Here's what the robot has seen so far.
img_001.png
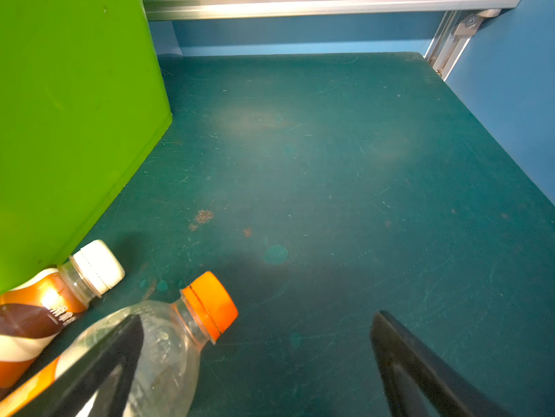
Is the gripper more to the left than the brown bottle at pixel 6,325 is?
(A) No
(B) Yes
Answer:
A
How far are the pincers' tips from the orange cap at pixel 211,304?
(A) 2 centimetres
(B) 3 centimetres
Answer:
B
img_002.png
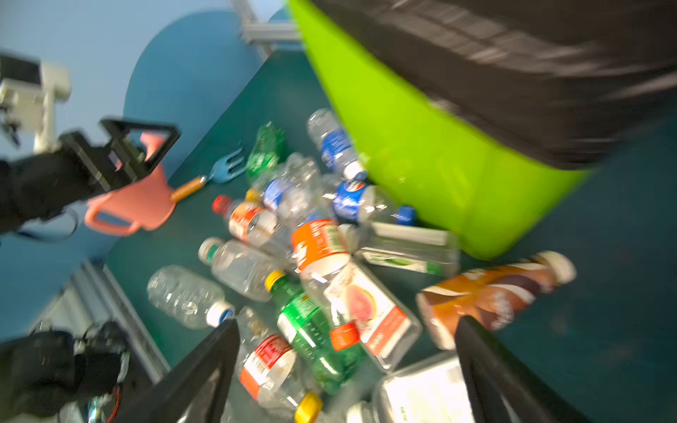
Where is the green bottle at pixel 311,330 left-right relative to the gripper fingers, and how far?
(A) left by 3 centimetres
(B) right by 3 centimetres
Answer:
A
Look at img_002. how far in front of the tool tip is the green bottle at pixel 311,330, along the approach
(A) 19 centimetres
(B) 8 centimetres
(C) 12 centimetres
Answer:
C
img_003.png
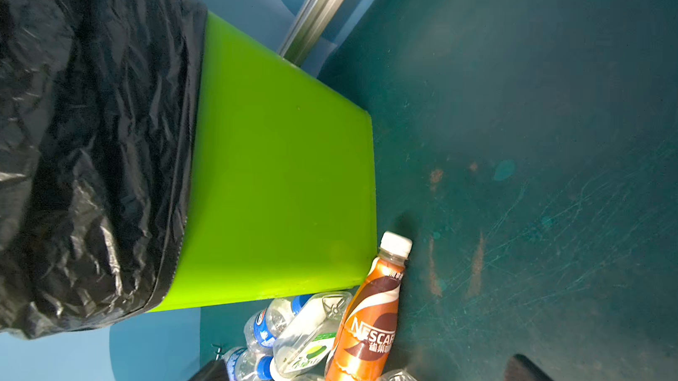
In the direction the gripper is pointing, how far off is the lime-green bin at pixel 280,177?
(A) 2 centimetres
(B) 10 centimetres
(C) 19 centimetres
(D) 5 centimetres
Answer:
C
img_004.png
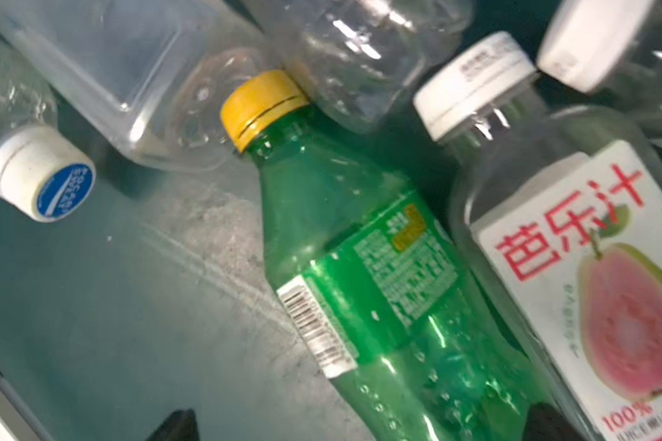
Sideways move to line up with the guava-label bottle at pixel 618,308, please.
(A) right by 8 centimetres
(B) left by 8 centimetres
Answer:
A
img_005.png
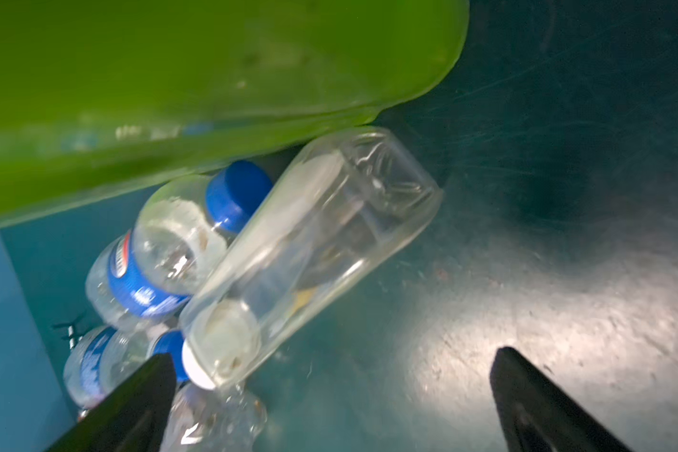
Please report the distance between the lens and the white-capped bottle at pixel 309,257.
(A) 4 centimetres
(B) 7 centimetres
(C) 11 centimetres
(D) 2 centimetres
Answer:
C
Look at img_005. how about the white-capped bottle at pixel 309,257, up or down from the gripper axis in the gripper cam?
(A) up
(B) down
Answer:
A
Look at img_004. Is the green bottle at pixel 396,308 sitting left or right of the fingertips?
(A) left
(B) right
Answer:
B
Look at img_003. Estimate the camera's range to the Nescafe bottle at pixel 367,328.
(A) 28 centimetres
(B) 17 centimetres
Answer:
A
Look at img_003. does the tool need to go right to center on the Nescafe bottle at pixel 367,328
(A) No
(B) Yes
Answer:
B
